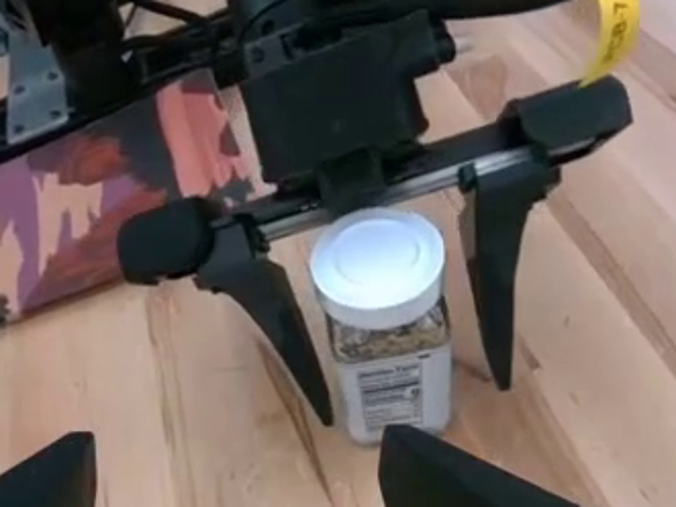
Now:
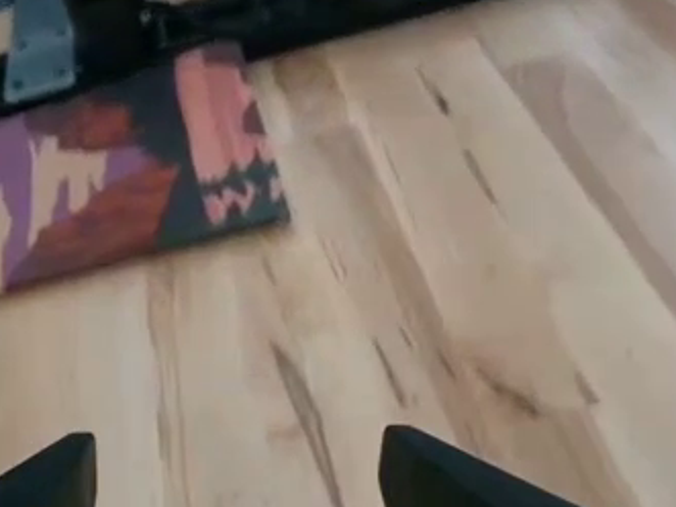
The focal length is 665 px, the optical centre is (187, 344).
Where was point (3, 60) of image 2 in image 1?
[3, 105]
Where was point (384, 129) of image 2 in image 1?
hidden
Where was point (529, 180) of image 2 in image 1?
hidden
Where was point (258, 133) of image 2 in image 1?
[233, 152]
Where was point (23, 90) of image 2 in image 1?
[24, 133]
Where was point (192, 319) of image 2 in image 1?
[187, 325]
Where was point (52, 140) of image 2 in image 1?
[52, 175]
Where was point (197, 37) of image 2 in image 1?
[174, 69]
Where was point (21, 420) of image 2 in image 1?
[45, 426]
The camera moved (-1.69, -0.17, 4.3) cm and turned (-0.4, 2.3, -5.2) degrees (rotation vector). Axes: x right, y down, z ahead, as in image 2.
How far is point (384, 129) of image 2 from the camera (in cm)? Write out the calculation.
Match in image 1: hidden, so can't triangulate
Depth: about 37.5 cm
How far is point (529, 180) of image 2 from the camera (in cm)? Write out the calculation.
Match in image 1: hidden, so can't triangulate
Depth: about 33.0 cm
